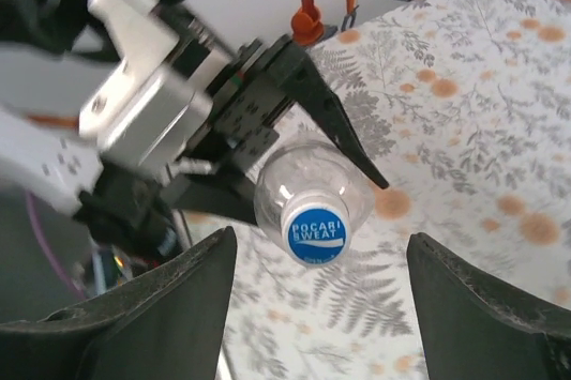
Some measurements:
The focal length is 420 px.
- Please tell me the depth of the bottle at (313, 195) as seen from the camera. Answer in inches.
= 7
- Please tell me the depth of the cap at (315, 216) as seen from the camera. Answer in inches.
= 7
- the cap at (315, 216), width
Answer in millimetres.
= 28
